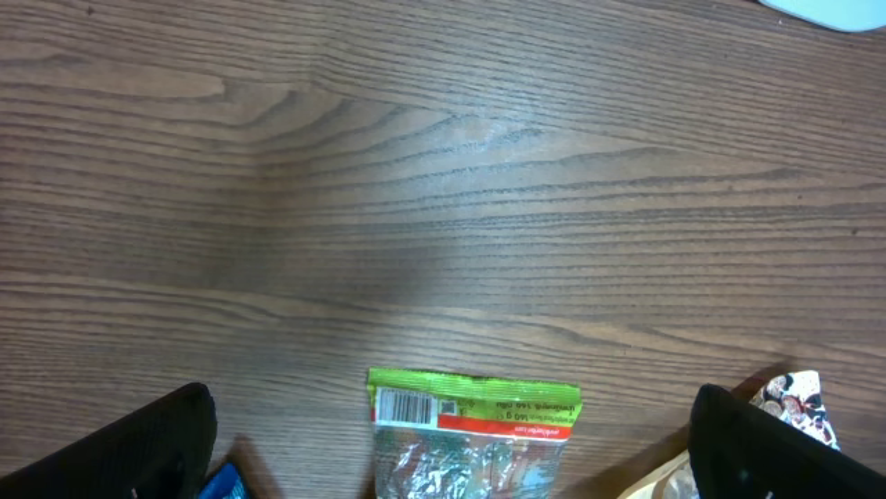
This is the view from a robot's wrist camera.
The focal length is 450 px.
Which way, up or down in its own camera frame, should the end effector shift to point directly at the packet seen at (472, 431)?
Down.

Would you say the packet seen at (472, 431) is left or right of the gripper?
Right.

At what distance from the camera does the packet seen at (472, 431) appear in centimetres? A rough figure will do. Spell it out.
Twenty-seven centimetres.

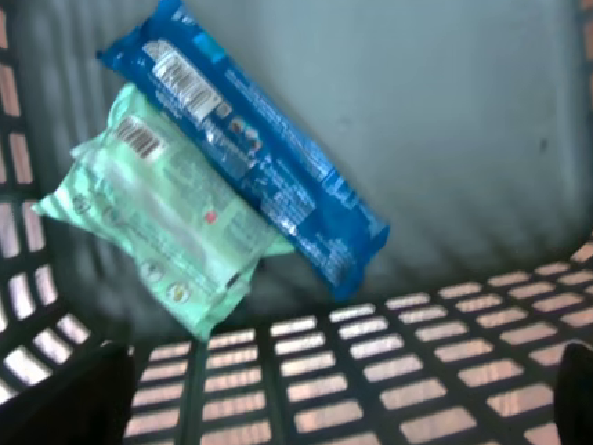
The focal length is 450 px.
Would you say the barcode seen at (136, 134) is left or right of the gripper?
Left.

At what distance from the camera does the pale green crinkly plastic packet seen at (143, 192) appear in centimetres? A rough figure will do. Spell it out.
Twenty-four centimetres.

